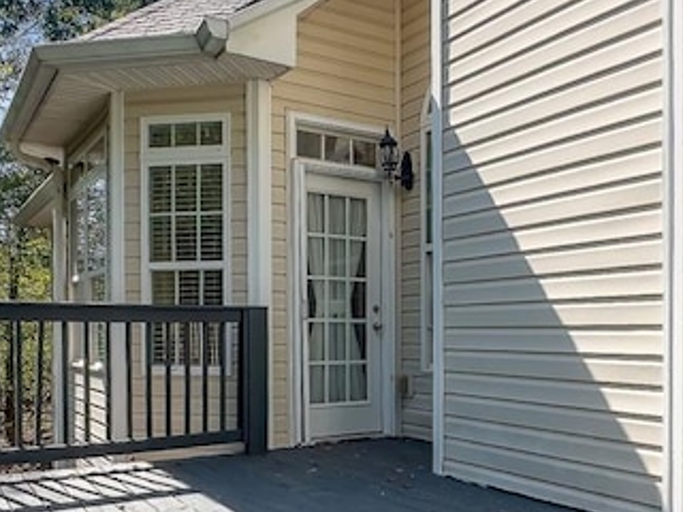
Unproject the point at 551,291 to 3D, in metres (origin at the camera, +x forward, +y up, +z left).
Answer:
(3.28, -0.16, -0.96)

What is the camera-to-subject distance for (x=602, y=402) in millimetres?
2958

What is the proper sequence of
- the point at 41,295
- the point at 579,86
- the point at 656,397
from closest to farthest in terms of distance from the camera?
the point at 656,397, the point at 579,86, the point at 41,295

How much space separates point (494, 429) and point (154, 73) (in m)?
3.11

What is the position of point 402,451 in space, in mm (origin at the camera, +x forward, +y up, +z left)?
(4691, -1282, -403)

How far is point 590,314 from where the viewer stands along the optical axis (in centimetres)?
307

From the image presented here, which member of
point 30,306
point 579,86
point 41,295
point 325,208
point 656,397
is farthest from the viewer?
point 41,295

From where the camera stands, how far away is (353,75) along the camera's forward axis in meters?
5.47

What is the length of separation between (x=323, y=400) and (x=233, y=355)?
72 centimetres

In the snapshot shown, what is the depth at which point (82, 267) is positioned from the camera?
631 centimetres

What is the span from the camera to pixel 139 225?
5303 mm

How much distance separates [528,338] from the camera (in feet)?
11.1

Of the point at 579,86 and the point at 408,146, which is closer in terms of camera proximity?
the point at 579,86

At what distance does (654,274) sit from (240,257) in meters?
2.99

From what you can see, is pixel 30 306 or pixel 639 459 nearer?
pixel 639 459

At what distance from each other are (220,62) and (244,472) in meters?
2.47

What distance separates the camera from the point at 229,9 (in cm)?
547

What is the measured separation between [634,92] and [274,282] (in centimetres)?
276

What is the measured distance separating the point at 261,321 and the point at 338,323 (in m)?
0.73

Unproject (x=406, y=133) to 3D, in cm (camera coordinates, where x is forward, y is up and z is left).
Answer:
(558, 89, -50)

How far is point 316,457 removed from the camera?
449 cm

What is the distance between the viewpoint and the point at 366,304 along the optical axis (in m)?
5.41

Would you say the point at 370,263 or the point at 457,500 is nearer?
the point at 457,500
